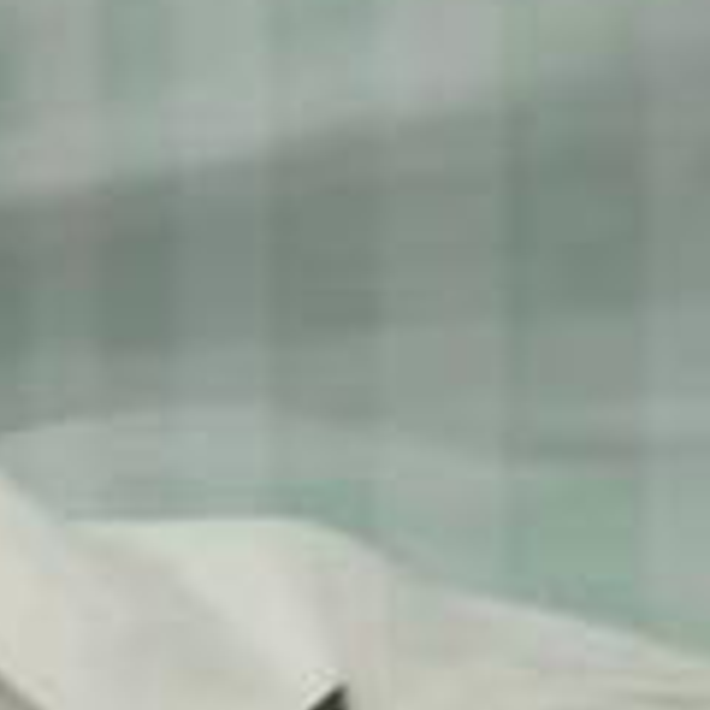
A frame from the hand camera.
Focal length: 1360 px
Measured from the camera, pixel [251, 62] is 37 cm away.
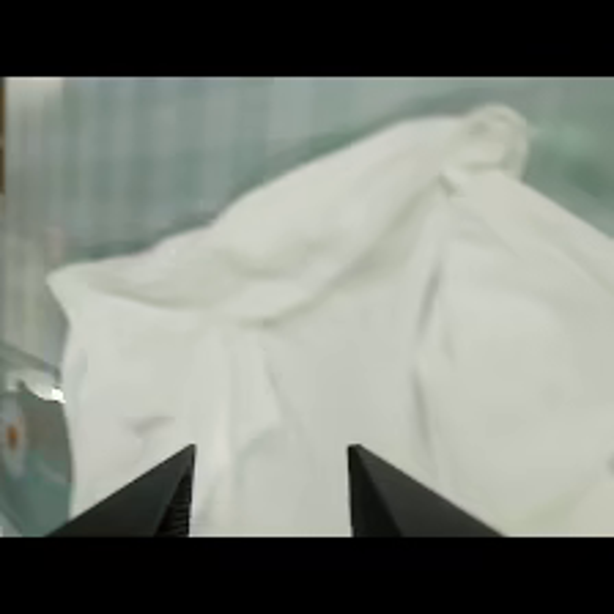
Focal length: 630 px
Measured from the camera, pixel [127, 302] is 46 cm away.
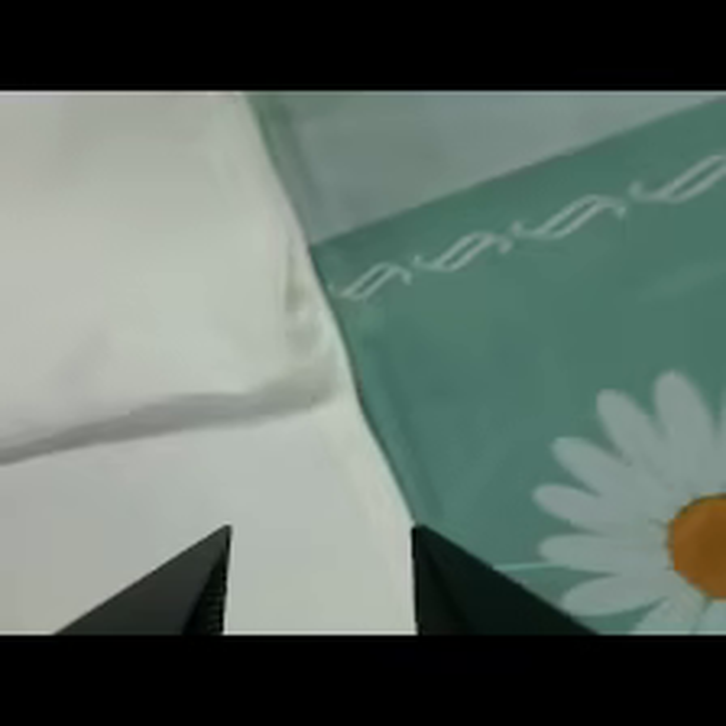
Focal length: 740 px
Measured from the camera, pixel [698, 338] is 22 cm away.
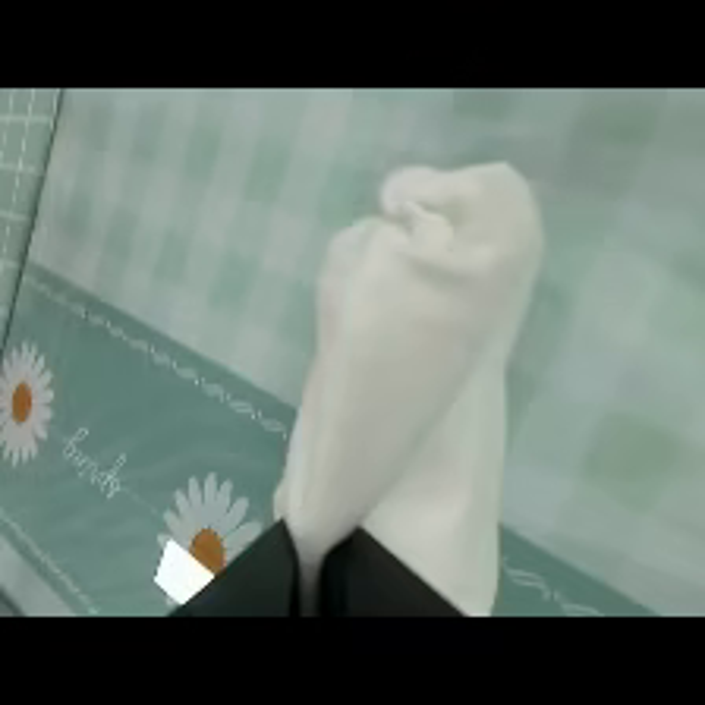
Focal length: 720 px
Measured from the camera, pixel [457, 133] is 41 cm away.
